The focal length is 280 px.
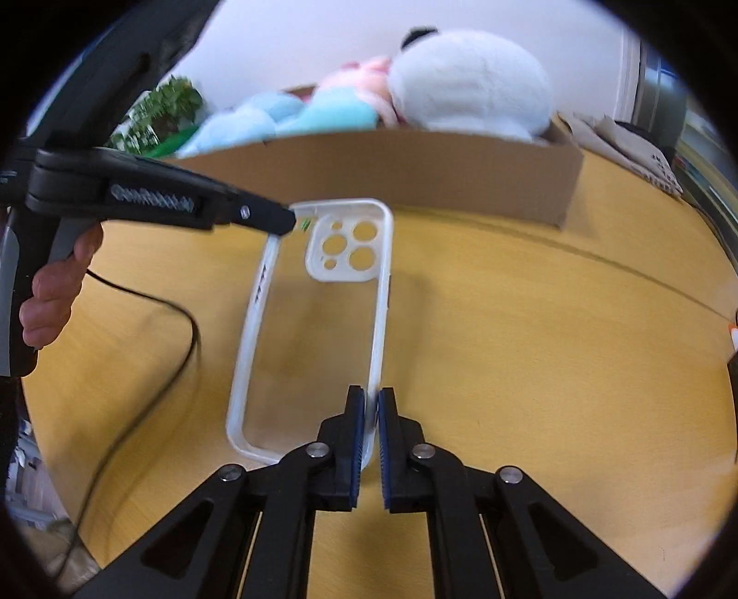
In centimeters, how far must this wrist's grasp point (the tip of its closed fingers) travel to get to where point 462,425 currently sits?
4.8

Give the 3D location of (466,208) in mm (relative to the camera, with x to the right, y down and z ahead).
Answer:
(84, -96, 228)

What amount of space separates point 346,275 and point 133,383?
0.190 metres

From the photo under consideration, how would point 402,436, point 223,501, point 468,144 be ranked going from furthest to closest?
1. point 468,144
2. point 402,436
3. point 223,501

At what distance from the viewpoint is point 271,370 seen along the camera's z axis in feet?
0.527

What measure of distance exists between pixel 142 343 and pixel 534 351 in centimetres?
29.3

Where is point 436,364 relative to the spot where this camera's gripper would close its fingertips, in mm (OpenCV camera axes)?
(35, -11, 23)

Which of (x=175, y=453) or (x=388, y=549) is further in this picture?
(x=175, y=453)

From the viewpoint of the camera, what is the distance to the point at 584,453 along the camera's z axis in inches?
4.28

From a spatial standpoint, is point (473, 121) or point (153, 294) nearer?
point (473, 121)

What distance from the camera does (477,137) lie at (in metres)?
0.169

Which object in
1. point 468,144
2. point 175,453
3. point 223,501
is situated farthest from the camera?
point 468,144

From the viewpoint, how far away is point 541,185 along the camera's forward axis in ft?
0.610

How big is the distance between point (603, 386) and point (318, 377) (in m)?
0.175

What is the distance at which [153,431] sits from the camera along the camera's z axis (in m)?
0.139

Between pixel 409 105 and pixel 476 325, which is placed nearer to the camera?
pixel 476 325

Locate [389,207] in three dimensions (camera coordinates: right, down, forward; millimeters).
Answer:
(17, -101, 243)

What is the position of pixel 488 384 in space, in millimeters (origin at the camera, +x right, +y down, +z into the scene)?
(64, 36, 142)

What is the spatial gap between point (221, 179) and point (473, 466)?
1.046ft

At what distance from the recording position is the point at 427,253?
205mm

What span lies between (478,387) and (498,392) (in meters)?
0.012

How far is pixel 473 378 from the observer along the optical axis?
0.145 meters

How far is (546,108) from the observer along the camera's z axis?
0.161 meters

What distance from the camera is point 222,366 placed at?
0.541 ft

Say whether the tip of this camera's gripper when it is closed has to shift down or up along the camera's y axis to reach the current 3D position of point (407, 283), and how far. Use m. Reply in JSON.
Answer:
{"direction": "up", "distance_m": 0.060}

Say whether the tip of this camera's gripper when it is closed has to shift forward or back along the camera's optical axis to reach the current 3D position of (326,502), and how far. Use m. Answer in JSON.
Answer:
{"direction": "back", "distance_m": 0.066}

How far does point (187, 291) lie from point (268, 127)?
20.0cm
